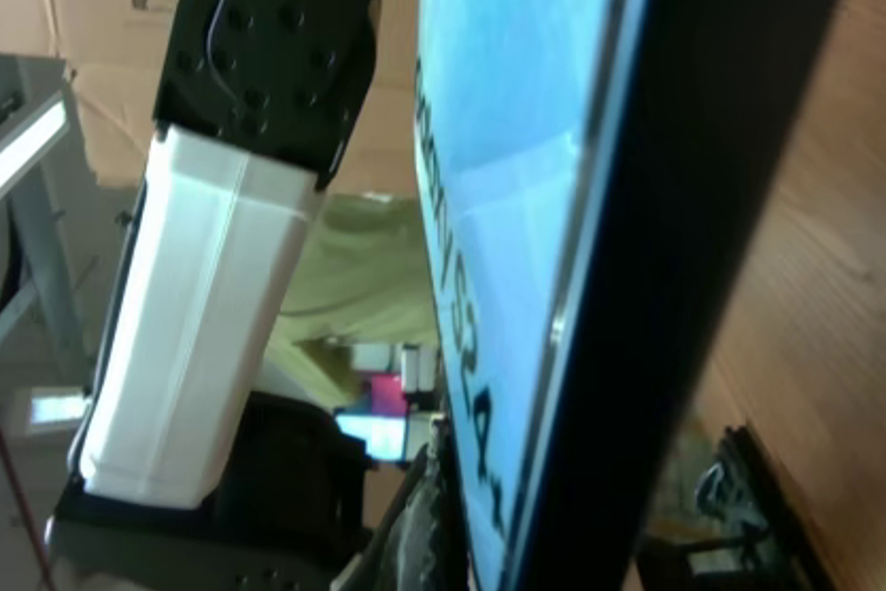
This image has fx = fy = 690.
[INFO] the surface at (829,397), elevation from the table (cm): 0.0
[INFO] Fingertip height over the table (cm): 29.7
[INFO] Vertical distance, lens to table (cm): 31.4
